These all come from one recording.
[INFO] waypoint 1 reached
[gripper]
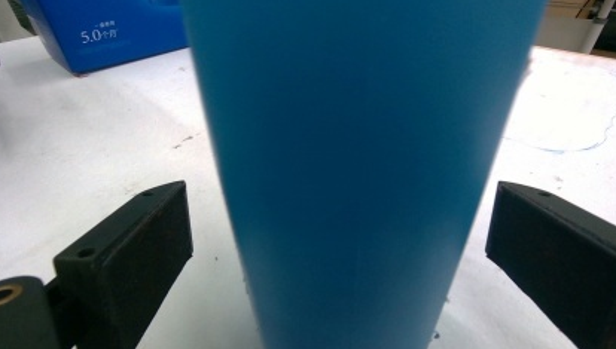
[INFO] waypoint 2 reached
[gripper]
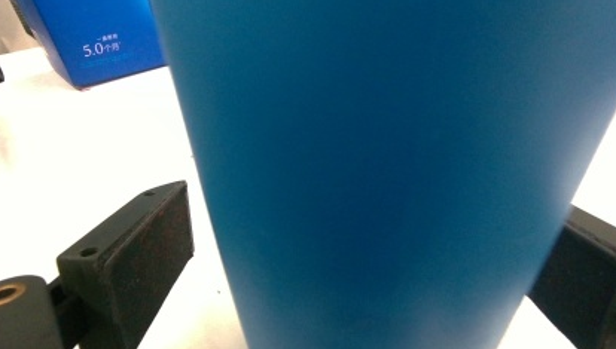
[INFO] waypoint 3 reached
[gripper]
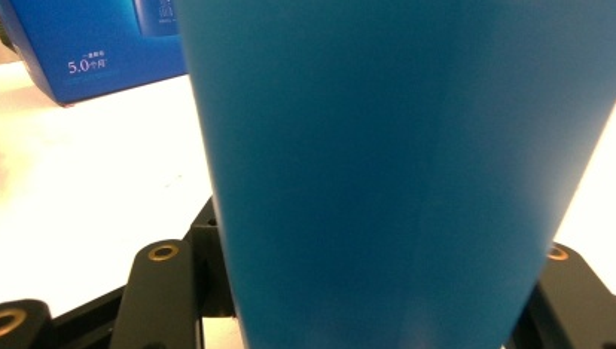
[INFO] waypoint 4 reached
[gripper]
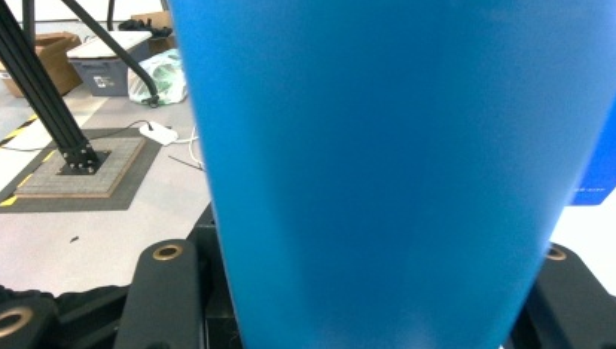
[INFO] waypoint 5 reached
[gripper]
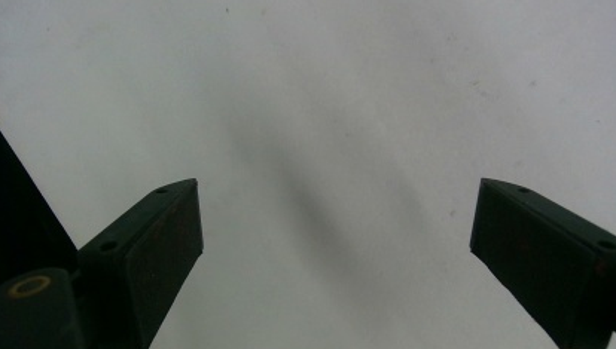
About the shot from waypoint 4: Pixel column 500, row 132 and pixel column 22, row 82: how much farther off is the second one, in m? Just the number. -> 1.136
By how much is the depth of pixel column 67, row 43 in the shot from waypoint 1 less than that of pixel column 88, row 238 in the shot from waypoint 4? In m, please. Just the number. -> 0.888
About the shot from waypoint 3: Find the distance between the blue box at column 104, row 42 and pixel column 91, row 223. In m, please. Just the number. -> 0.212
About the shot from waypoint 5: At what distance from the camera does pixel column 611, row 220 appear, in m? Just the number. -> 0.140
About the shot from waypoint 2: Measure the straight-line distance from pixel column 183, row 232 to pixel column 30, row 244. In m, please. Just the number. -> 0.121
